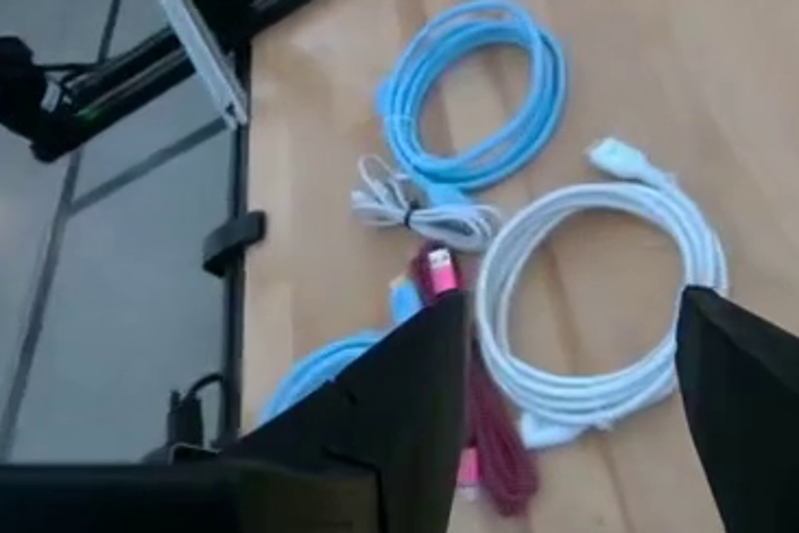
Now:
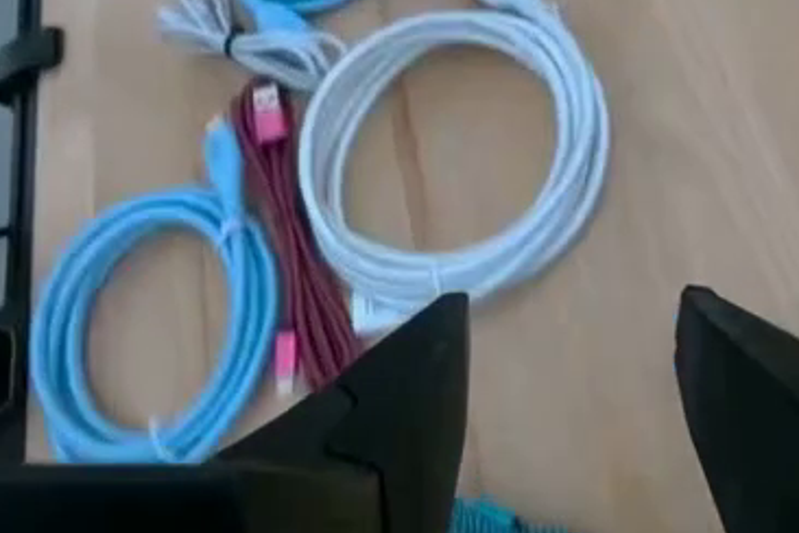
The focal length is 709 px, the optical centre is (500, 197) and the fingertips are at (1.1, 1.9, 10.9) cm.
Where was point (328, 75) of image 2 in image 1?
[491, 238]
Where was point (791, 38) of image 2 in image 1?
out of view
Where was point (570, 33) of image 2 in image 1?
[688, 196]
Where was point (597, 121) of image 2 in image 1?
[717, 264]
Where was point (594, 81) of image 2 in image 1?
[712, 233]
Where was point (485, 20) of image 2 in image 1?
[617, 189]
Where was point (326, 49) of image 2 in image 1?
[488, 217]
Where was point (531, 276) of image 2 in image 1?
[670, 393]
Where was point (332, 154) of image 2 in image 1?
[498, 300]
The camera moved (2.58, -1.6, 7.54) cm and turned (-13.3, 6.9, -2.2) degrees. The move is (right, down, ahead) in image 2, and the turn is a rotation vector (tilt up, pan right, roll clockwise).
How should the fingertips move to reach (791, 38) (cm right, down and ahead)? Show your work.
In image 1: out of view, so can't triangulate
Depth by eye ≈ 26.9 cm
Right of the camera = (x − centre x) × depth / focal length = (791 − 500) × 26.9 / 709 = 11.0 cm
Down from the camera = (y − centre y) × depth / focal length = (38 − 197) × 26.9 / 709 = -6.0 cm
From the fingertips = (right, down, depth) − fingertips = (11.0, -6.0, 26.9) − (1.1, 1.9, 10.9) = (9.9, -7.9, 16.0) cm
Would closing now pinch that exact spot? no
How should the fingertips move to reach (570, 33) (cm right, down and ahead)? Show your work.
In image 1: (688, 196)
Lens distortion: small
Corrected for the turn = (688, 196) rotated by (13.3, -6.9, 2.2) degrees = (605, 36)
Parallax in x = 605 − 570 = 35 px
Pixels from centre = 605 − 500 = 105 px
Depth = (focal length × move right − pixels from centre × move ahead) / parallax = (709 × 2.58 − 105 × 7.54) / 35 = (1829.22 − 791.7) / 35 = 1037.52 / 35 = 29.6 cm
Right of the camera = (x − centre x) × depth / focal length = (570 − 500) × 29.6 / 709 = 2.9 cm
Down from the camera = (y − centre y) × depth / focal length = (33 − 197) × 29.6 / 709 = -6.8 cm
From the fingertips = (right, down, depth) − fingertips = (2.9, -6.8, 29.6) − (1.1, 1.9, 10.9) = (1.8, -8.7, 18.7) cm
Would closing now pinch that exact spot? no
